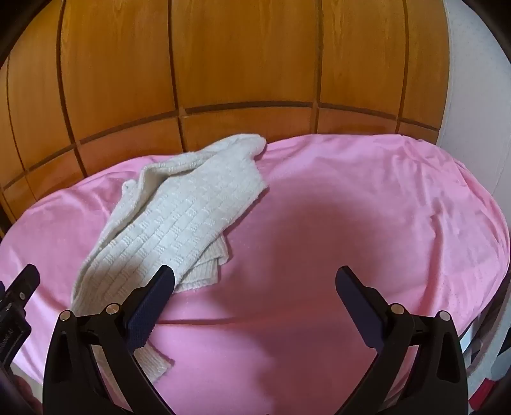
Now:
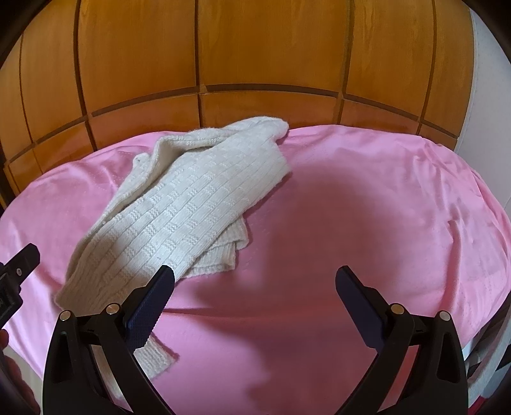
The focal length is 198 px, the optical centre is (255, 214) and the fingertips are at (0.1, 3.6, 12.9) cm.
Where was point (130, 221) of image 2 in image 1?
[123, 246]
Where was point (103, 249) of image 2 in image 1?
[102, 272]
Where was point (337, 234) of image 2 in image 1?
[315, 242]
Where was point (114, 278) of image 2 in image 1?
[113, 297]
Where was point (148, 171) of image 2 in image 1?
[135, 199]
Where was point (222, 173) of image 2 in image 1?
[202, 196]
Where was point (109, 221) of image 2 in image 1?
[105, 247]
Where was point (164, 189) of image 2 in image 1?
[151, 215]
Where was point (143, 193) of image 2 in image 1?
[133, 220]
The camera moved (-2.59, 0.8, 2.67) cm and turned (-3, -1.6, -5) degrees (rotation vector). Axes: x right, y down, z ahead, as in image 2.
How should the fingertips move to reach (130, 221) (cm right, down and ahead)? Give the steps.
Match in image 1: (123, 246)
Lens distortion: too large to triangulate
Estimated depth ≈ 22.9 cm
Right of the camera ≈ -17.0 cm
Down from the camera ≈ 1.0 cm
Offset = (right, down, depth) - fingertips = (-17.0, 1.0, 22.9) - (0.1, 3.6, 12.9) = (-17.1, -2.6, 10.0) cm
Between the fingers? no
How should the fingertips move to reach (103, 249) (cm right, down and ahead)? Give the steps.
Match in image 1: (102, 272)
Lens distortion: too large to triangulate
Estimated depth ≈ 19.5 cm
Right of the camera ≈ -19.4 cm
Down from the camera ≈ 4.4 cm
Offset = (right, down, depth) - fingertips = (-19.4, 4.4, 19.5) - (0.1, 3.6, 12.9) = (-19.5, 0.8, 6.6) cm
Between the fingers? no
